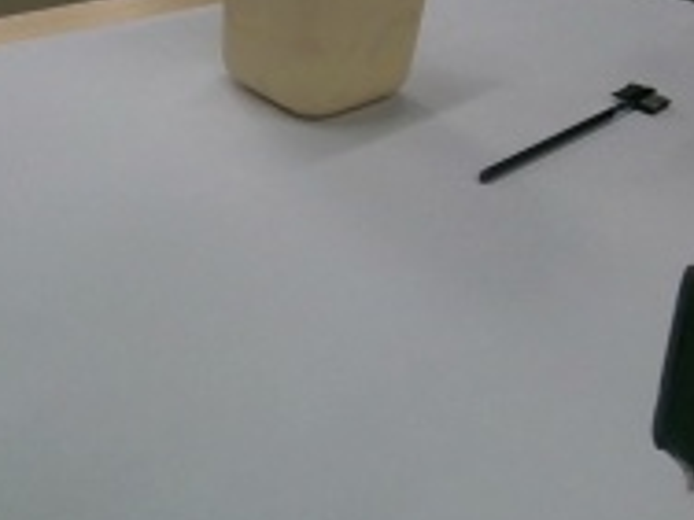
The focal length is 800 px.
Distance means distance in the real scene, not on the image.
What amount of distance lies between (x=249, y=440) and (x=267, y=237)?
10.6cm

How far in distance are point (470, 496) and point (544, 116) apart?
0.876 ft

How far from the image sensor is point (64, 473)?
21.3 cm

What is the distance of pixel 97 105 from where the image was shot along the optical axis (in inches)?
15.54

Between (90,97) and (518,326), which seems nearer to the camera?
(518,326)

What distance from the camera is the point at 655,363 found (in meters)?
0.294

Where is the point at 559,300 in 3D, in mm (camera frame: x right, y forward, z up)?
(76, 314, -15)

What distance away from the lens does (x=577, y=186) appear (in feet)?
1.278

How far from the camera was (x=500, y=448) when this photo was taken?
9.84 inches

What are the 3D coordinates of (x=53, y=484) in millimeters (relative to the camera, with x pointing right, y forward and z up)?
(-80, 209, -62)

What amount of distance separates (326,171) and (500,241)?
8.2 centimetres

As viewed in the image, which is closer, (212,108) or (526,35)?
(212,108)

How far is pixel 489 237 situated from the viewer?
13.54 inches

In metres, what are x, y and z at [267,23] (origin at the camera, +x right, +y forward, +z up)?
(-0.040, 0.390, 0.116)

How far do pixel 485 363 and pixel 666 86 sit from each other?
29.5 cm

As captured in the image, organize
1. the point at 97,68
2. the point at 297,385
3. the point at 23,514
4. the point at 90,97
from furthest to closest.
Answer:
the point at 97,68
the point at 90,97
the point at 297,385
the point at 23,514

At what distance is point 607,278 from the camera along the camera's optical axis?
33.1 cm

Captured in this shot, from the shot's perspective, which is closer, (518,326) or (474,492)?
(474,492)

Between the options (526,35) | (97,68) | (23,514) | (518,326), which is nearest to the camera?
(23,514)

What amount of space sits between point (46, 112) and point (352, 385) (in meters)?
0.226

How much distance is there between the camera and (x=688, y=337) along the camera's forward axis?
9.7 centimetres

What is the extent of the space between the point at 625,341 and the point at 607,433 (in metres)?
0.049

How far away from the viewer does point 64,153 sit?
0.352m
